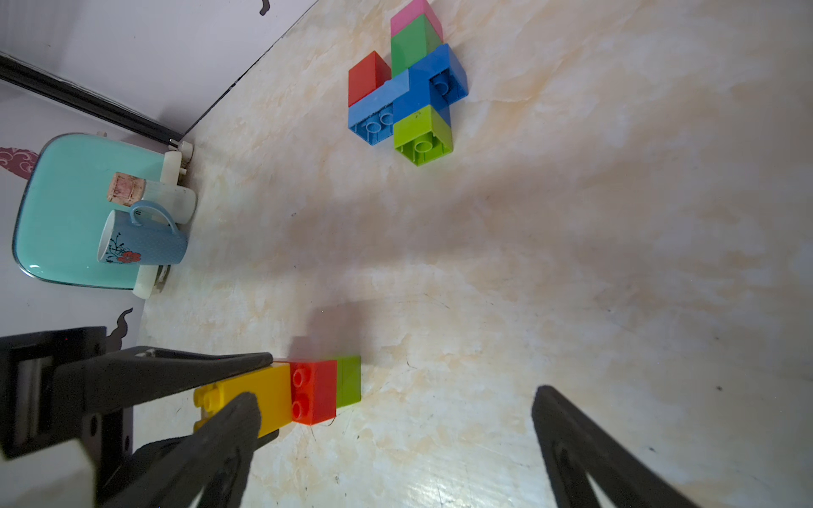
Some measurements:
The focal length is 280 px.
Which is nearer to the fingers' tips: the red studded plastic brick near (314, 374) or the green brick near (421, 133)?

The red studded plastic brick

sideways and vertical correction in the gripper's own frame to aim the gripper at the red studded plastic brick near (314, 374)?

Left 2.0 inches and down 2.2 inches

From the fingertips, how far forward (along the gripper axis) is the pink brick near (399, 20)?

8.6 inches

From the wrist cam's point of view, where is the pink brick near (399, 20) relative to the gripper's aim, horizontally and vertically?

Right 0.0 inches and up 5.4 inches

